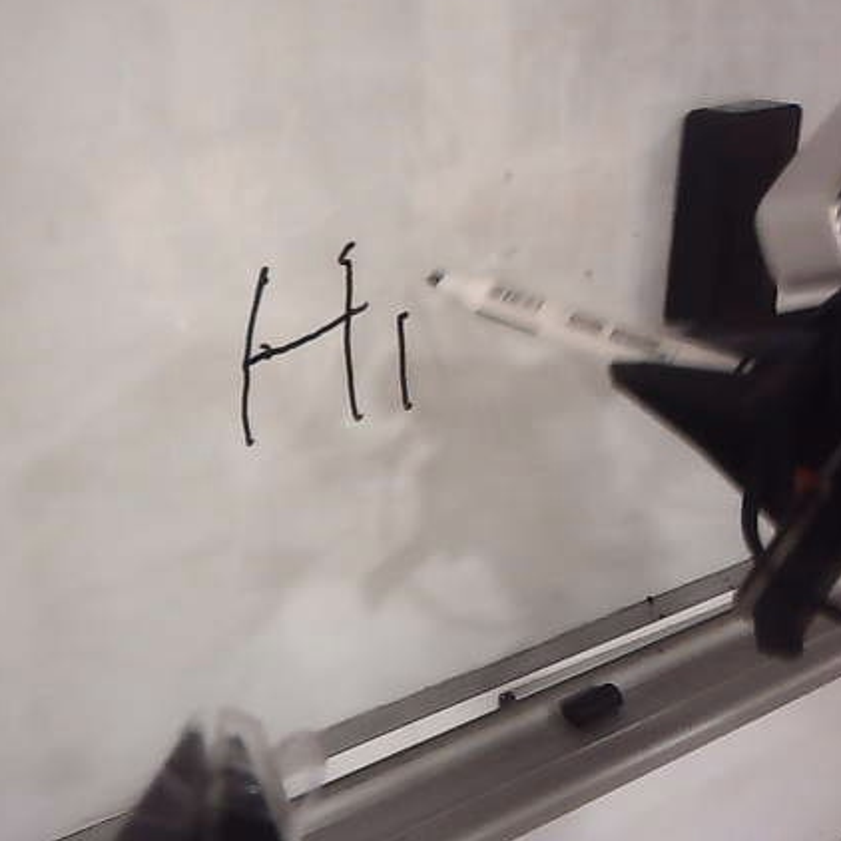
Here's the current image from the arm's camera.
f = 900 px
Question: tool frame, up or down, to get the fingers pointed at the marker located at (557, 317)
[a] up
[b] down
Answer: b

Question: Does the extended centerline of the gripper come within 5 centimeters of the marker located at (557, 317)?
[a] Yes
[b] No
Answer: b

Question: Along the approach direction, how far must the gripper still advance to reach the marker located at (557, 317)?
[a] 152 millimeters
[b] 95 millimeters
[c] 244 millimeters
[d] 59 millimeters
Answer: c

